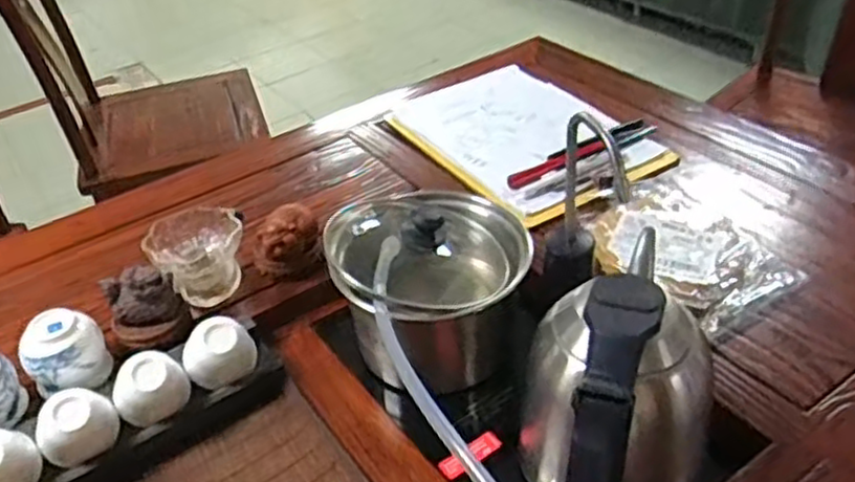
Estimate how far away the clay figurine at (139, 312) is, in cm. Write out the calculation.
Edges: (136, 264), (161, 348)
Physical span ≈ 8.1 cm
Apparent span = sqrt((161 - 136)^2 + (348 - 264)^2) = 88 px
Focal length ≈ 760 px
Depth = focal length * physical span / apparent span = 760 * 8.1 / 88 = 70.0 cm
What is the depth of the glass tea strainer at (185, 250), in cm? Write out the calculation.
Edges: (141, 242), (241, 242)
Physical span ≈ 10.0 cm
Apparent span = 241 - 141 = 100 px
Depth = focal length * physical span / apparent span = 760 * 10.0 / 100 = 76.0 cm
